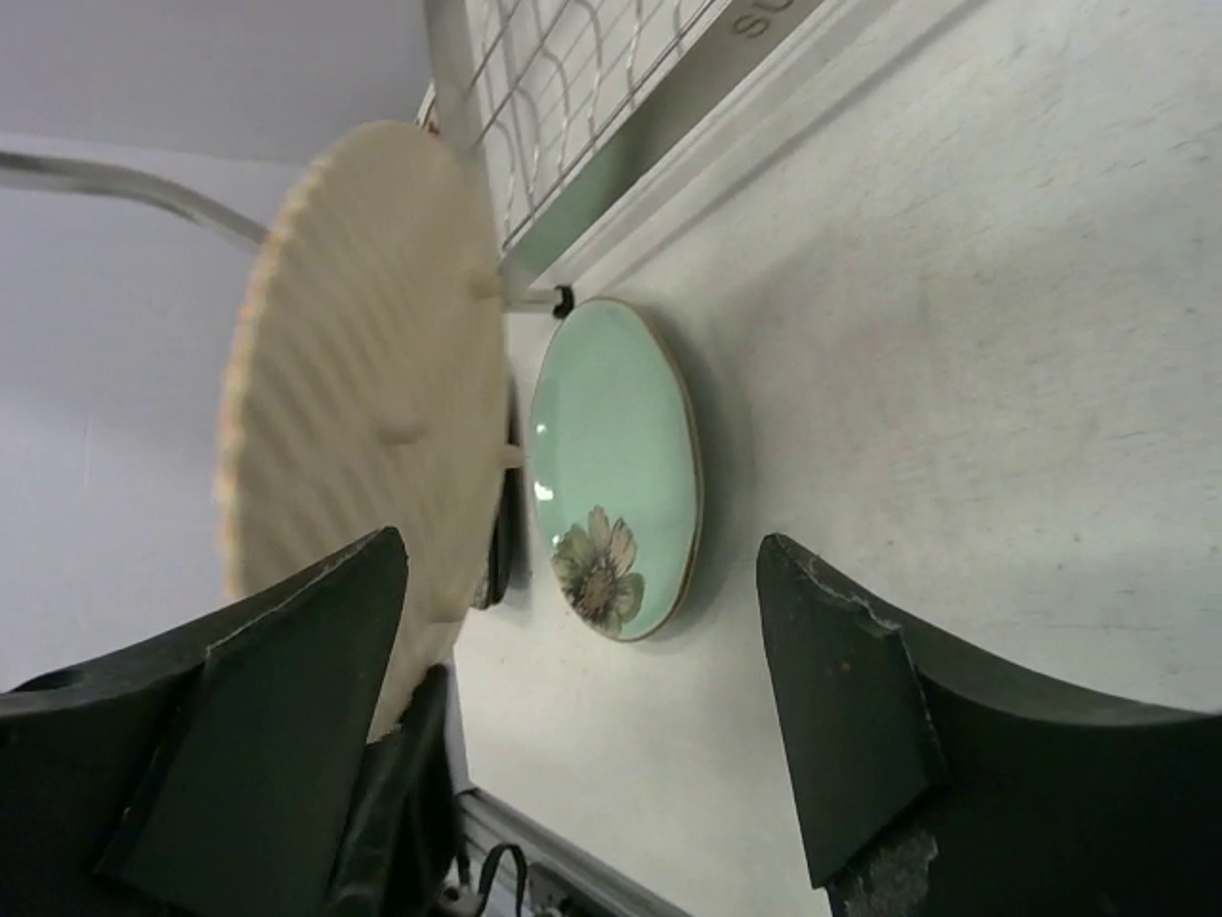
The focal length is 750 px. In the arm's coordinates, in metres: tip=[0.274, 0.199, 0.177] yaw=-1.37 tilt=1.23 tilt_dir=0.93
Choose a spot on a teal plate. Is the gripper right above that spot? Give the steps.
Teal plate: at (613, 457)
Going straight down, the gripper lands at: (1065, 502)
Offset right in the picture: about -0.269 m
Offset up in the picture: about -0.008 m (measured in the arm's xy plane; from this camera angle, the point appears above the landing spot)
Picture right, in the arm's axes = (cos(yaw), sin(yaw)) = (cos(-1.37), sin(-1.37)) = (0.199, -0.980)
Picture up, in the arm's axes = (-sin(yaw), cos(yaw)) = (0.980, 0.199)
Move = offset right * picture right + offset up * picture up = -0.269 * (0.199, -0.980) + (-0.008) * (0.980, 0.199) = (-0.061, 0.262) m
Target = tip + move = (0.274, 0.199) + (-0.061, 0.262) = (0.213, 0.461) m
Distance to move = sqrt((-0.061)^2 + 0.262^2) = 0.269 m
Lined up (within 0.02 m)? 0.269 >= 0.02, so no
